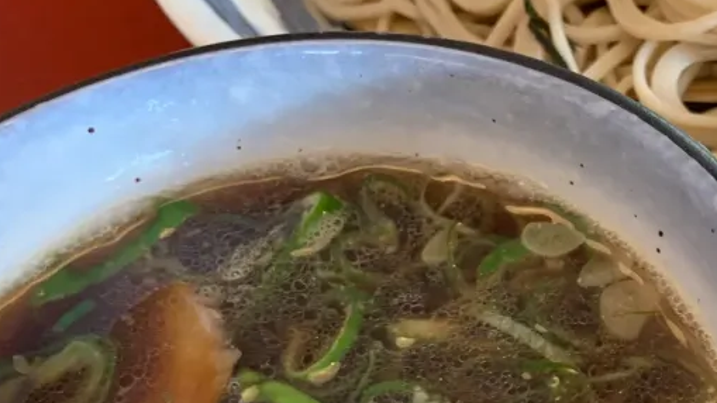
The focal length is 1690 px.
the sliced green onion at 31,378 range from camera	240 mm
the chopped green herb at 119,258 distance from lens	252 mm
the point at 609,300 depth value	245 mm
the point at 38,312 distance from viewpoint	246 mm
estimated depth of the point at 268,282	250 mm
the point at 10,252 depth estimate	245 mm
